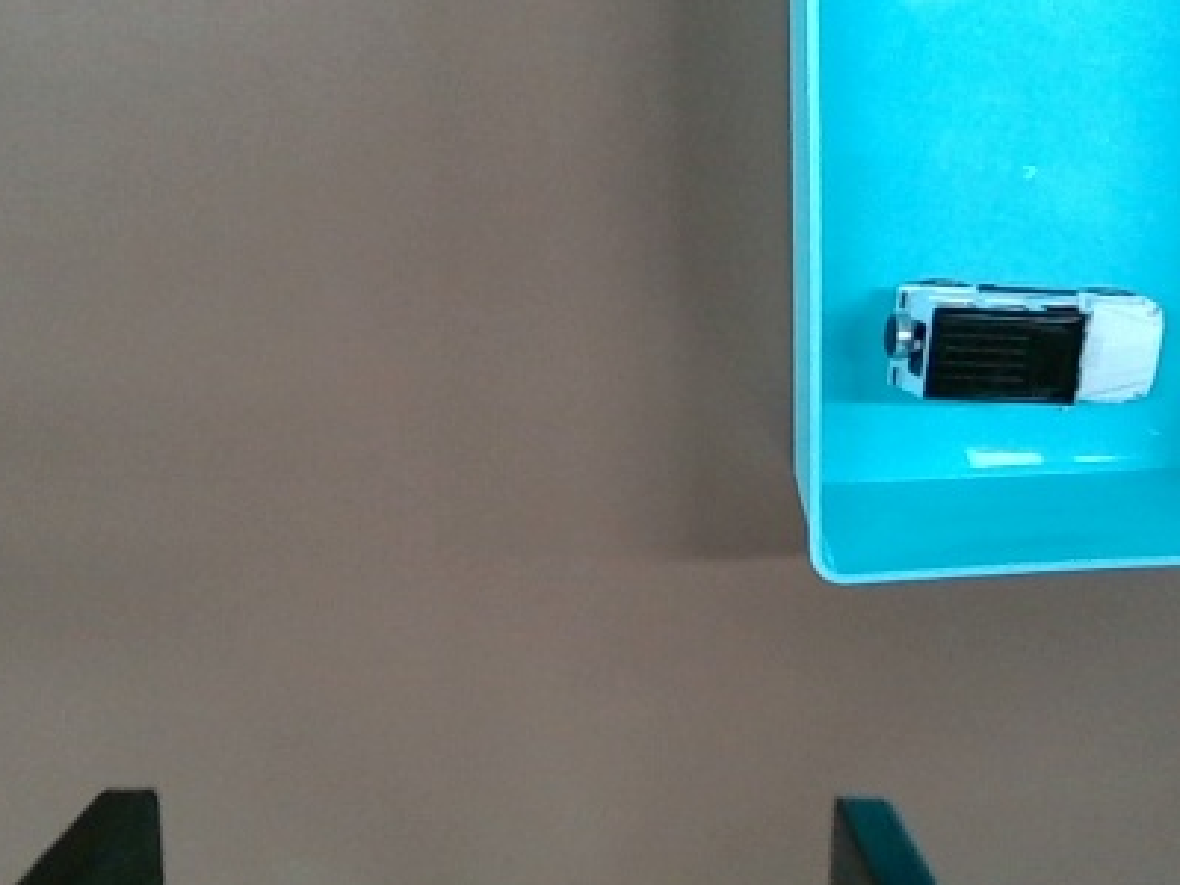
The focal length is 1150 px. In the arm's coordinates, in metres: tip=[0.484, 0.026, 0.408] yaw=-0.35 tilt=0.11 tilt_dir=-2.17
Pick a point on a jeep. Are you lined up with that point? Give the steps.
Jeep: at (1024, 347)
Where the gripper would land: (573, 341)
Gap right in the picture ≈ 0.203 m
Gap up in the picture ≈ 0.005 m
Picture right, in the arm's axes = (cos(yaw), sin(yaw)) = (cos(-0.35), sin(-0.35)) = (0.939, -0.343)
Picture up, in the arm's axes = (-sin(yaw), cos(yaw)) = (0.343, 0.939)
Move = gap right * picture right + gap up * picture up = 0.203 * (0.939, -0.343) + 0.005 * (0.343, 0.939) = (0.192, -0.065) m
Goal = tip + move = (0.484, 0.026) + (0.192, -0.065) = (0.676, -0.039) m
Distance to move = sqrt(0.192^2 + (-0.065)^2) = 0.203 m
Lined up (within 0.02 m)? 0.203 >= 0.02, so no
